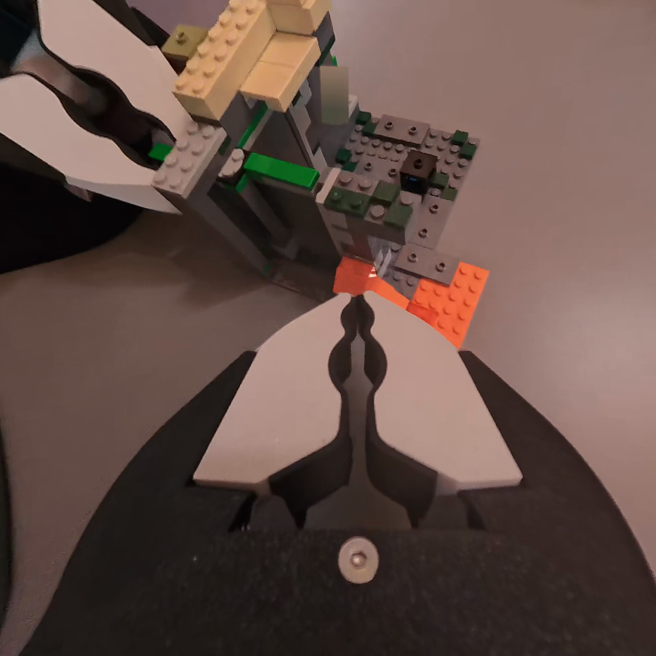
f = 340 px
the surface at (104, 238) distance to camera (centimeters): 25.0
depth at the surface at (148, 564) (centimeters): 5.6
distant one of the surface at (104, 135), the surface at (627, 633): surface at (104, 135)
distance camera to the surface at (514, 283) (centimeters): 17.2
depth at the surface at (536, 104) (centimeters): 19.7
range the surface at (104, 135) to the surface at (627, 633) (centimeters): 21.4
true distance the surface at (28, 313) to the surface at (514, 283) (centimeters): 30.9
